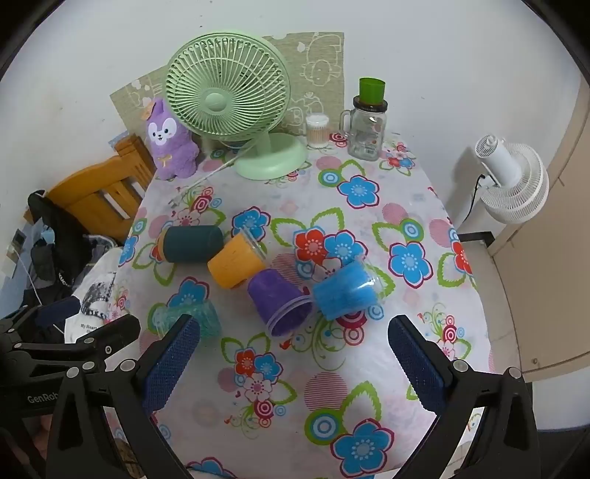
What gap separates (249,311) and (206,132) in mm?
311

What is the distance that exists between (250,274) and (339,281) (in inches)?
5.03

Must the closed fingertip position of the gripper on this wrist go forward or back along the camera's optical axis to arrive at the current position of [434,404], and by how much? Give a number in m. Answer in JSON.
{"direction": "back", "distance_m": 0.072}

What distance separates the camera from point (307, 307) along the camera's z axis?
301 millimetres

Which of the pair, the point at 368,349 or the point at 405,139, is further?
the point at 405,139

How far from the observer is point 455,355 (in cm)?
24.9

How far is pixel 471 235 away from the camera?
107.1 cm

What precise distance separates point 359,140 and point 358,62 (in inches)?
8.25

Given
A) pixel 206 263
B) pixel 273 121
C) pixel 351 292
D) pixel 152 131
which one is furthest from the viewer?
pixel 152 131

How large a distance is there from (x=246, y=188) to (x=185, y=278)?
0.735 feet

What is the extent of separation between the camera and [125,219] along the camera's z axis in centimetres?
74.3

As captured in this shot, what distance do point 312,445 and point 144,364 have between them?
10.86 inches

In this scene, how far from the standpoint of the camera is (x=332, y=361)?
0.915 feet

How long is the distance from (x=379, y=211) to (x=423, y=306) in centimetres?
18.8

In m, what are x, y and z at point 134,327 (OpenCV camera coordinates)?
(-0.109, 0.052, 0.122)

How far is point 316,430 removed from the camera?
0.755ft

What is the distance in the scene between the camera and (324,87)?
0.435 m

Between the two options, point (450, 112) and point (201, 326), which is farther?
point (450, 112)

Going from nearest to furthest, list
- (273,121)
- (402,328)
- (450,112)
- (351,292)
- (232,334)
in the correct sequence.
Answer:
(402,328)
(351,292)
(232,334)
(273,121)
(450,112)

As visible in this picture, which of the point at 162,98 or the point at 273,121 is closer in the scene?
the point at 273,121

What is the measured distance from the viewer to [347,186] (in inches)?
17.10

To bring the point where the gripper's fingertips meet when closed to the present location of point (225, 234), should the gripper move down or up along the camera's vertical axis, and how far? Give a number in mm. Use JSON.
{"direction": "up", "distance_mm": 68}

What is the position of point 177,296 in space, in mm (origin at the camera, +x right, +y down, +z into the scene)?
(-200, 77, 353)

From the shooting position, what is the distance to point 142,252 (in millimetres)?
411

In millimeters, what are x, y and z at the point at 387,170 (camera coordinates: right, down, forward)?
(208, -181, 451)

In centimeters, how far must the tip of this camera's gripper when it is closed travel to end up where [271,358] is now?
19.8

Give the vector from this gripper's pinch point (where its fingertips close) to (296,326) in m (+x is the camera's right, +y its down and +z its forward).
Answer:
(0.004, 0.069, 0.180)
